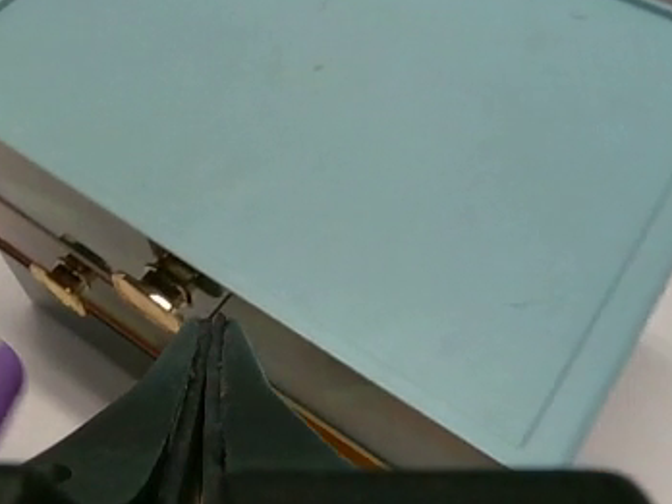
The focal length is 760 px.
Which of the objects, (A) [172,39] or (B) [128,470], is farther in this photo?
(A) [172,39]

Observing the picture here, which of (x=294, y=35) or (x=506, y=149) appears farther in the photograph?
(x=294, y=35)

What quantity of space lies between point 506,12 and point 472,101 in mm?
60

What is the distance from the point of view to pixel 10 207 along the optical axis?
0.375 m

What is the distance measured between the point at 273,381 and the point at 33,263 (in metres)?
0.184

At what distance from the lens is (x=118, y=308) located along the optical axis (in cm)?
39.5

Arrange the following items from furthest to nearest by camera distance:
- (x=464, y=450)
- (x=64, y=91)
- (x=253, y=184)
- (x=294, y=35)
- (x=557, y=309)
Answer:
(x=294, y=35), (x=64, y=91), (x=253, y=184), (x=557, y=309), (x=464, y=450)

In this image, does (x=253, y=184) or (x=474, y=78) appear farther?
(x=474, y=78)

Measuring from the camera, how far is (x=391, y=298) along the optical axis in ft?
0.915

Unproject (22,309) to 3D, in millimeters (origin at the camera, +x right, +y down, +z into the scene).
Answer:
(-226, 42, 523)

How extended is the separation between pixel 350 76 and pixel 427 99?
1.40 inches

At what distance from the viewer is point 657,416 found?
510 millimetres

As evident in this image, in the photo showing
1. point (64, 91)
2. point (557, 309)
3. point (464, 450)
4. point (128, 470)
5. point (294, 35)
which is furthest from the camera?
point (294, 35)

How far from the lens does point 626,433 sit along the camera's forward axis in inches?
19.78

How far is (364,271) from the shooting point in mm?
285

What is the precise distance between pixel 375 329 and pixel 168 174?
0.106m

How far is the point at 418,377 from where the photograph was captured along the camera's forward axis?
26.3cm

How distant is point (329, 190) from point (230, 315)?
2.50 inches

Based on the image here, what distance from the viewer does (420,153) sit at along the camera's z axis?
0.315 metres

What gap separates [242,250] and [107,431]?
20.2 centimetres

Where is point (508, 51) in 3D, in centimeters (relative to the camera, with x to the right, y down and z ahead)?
(7.6, -8.9, 34.7)

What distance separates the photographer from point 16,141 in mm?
308

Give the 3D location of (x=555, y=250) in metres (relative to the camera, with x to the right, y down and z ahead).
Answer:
(0.081, -0.001, 0.293)
